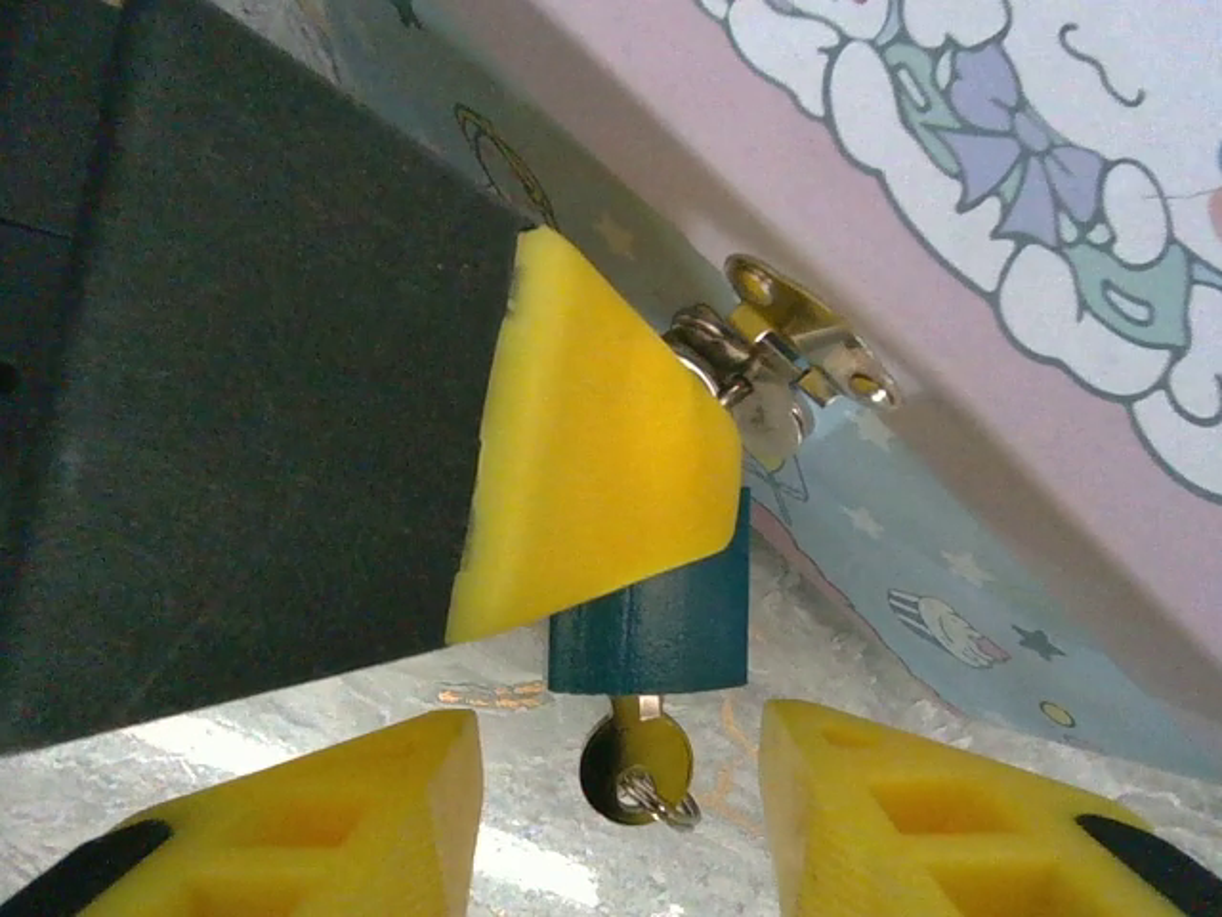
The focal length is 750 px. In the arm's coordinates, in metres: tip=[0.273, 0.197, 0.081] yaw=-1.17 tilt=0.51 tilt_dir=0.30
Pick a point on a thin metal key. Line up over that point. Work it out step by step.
Thin metal key: pixel (638, 753)
Where the gripper would land: (621, 741)
Gap right in the image ≈ 0.003 m
Gap up in the image ≈ -0.001 m
Image right, in the arm's axes = (cos(yaw), sin(yaw)) = (cos(-1.17), sin(-1.17)) = (0.390, -0.921)
Image up, in the arm's axes = (-sin(yaw), cos(yaw)) = (0.921, 0.390)
Move = gap right * image right + gap up * image up = 0.003 * (0.390, -0.921) + (-0.001) * (0.921, 0.390) = (0.000, -0.003) m
Goal = tip + move = (0.273, 0.197) + (0.000, -0.003) = (0.273, 0.194) m
Distance to move = sqrt(0.000^2 + (-0.003)^2) = 0.003 m
Lined up already (within 0.02 m)? 0.003 < 0.02, so yes
